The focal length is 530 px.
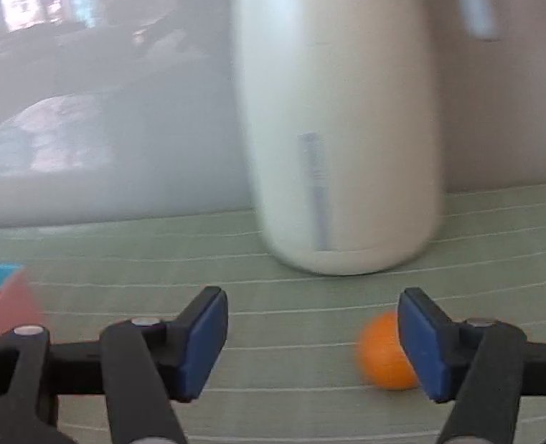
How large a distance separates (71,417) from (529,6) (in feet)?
1.397

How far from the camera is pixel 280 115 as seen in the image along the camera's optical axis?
12.27 inches

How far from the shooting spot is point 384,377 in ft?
0.798

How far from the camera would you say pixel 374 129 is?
0.301 m

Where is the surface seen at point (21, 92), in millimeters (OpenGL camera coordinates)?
(-250, 121, -474)

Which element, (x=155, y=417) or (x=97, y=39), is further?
(x=97, y=39)

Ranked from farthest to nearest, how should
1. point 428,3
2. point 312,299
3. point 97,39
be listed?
point 97,39 > point 428,3 > point 312,299

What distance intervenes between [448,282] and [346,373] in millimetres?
94

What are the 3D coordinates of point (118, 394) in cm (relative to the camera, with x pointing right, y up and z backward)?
(-2.3, -2.5, -7.4)

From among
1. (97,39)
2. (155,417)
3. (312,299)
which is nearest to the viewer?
(155,417)

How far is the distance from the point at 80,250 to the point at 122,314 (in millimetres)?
116

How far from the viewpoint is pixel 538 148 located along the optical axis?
1.348ft

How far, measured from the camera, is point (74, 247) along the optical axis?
0.444 meters

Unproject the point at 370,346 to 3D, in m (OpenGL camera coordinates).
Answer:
(0.046, -0.060, -0.249)

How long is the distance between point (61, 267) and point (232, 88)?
0.676ft

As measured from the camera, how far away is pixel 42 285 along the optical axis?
394 millimetres

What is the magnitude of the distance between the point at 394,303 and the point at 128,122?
0.291 m

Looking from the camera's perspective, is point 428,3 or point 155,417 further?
point 428,3

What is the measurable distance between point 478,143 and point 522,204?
68 mm

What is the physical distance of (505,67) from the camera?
387 millimetres

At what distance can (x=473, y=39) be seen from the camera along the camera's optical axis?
0.381 m

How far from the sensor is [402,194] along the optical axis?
1.060ft

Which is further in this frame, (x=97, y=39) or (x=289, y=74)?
(x=97, y=39)
